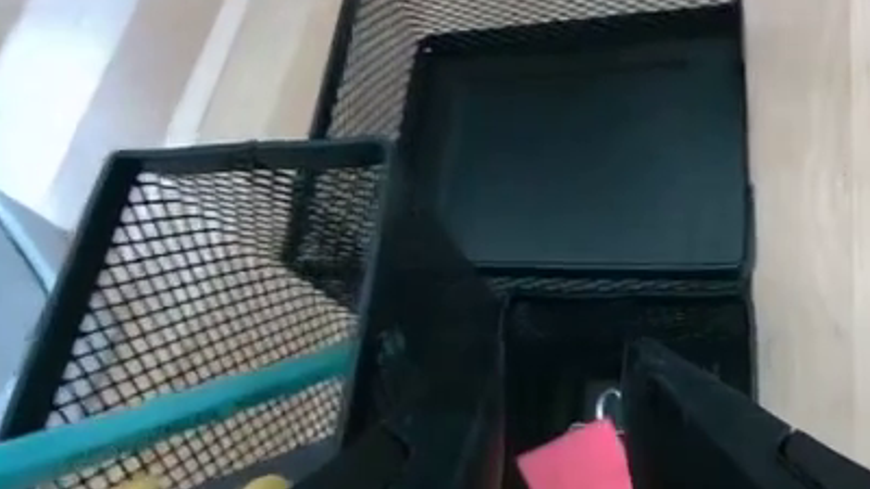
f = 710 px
Q1. need to line up on the small pink eraser, how much each way
Report lengths in cm. Just the number. Count right and up as positive.
A1. 0.4, -2.8

Q2. Find the depth of the small pink eraser. Report lengths in cm. Just the number.
A2. 13.2

